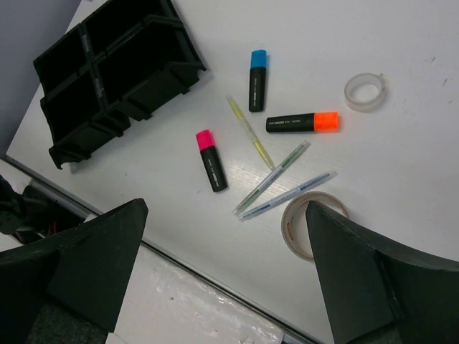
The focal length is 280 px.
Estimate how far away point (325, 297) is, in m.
0.116
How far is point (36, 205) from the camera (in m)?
0.527
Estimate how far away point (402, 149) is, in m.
0.363
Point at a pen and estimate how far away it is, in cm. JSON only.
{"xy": [294, 155], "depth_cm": 41.0}
